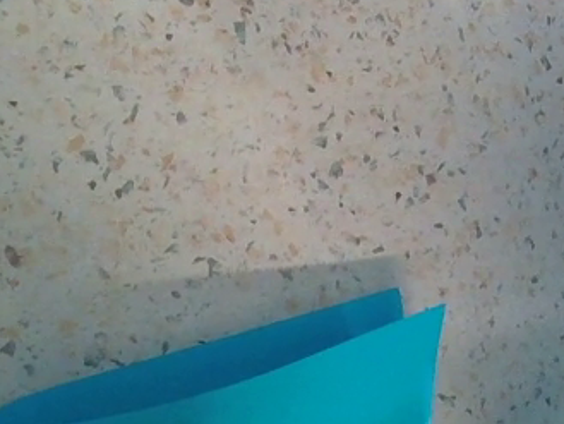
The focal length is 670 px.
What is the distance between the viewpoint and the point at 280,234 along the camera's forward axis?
0.455 feet

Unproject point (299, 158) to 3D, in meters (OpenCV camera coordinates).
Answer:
(0.004, -0.011, 0.142)

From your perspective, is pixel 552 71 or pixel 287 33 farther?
pixel 552 71

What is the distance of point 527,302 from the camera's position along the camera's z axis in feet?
0.600

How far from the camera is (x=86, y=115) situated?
0.386 ft

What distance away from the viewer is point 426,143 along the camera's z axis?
0.163 metres

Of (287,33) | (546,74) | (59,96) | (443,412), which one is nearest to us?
(59,96)

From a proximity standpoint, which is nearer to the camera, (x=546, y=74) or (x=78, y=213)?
(x=78, y=213)

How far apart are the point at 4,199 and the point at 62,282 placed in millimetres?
17

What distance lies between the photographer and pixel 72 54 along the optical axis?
0.117 metres

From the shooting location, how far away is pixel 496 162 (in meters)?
0.177

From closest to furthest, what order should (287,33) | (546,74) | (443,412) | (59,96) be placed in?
(59,96), (287,33), (443,412), (546,74)

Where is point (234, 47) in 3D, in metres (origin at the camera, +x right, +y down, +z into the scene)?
(-0.009, -0.033, 0.134)

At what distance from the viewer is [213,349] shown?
0.423ft

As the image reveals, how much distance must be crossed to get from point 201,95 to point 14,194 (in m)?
0.040

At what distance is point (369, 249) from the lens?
152mm

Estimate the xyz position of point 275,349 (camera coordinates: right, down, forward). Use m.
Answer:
(-0.001, 0.028, 0.137)

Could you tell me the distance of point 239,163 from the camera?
13.4 centimetres

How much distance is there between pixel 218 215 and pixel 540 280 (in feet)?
0.341

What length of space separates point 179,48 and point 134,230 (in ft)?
0.116

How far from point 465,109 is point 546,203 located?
0.135 ft

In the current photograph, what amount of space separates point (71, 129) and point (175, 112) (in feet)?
0.066

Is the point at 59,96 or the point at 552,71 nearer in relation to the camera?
the point at 59,96
